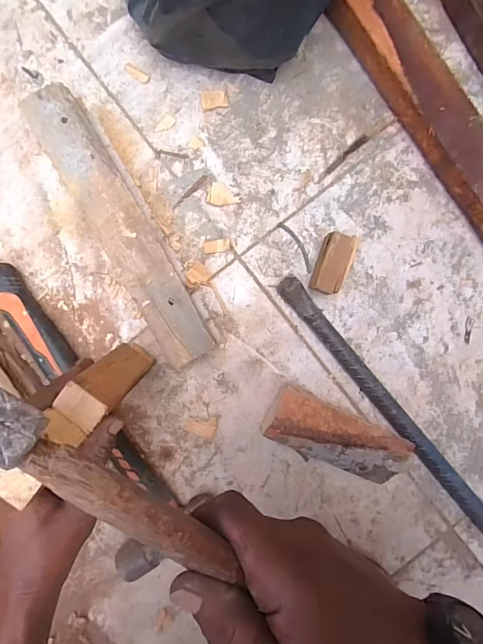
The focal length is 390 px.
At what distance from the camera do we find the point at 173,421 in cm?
44.9

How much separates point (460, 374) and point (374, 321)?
117 millimetres

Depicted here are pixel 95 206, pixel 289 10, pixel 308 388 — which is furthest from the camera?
pixel 308 388

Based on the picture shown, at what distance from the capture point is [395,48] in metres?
0.415

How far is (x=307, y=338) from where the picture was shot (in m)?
0.451

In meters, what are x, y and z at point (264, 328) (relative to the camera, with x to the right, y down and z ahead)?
(0.027, 0.007, 0.451)

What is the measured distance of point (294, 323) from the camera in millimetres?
451

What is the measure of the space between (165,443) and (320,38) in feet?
1.649

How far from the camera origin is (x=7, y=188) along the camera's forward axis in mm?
444

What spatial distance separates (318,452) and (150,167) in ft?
1.210

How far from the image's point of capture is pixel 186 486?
0.446 metres

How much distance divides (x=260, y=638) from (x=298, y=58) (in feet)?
1.725

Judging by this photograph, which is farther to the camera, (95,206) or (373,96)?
(373,96)

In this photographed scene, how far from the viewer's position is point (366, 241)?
451 mm

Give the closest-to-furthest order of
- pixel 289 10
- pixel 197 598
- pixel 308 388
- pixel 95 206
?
pixel 197 598, pixel 289 10, pixel 95 206, pixel 308 388

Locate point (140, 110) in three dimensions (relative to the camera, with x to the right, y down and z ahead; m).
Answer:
(-0.116, -0.241, 0.446)

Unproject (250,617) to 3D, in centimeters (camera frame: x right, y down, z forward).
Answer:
(0.4, 13.4, 17.8)

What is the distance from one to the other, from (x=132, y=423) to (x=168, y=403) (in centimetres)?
4.7

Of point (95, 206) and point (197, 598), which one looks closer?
point (197, 598)

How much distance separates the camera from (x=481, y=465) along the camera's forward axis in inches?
17.77

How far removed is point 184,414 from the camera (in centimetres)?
44.9

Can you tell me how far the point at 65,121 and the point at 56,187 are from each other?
7.2 centimetres

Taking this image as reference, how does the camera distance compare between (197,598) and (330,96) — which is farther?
(330,96)
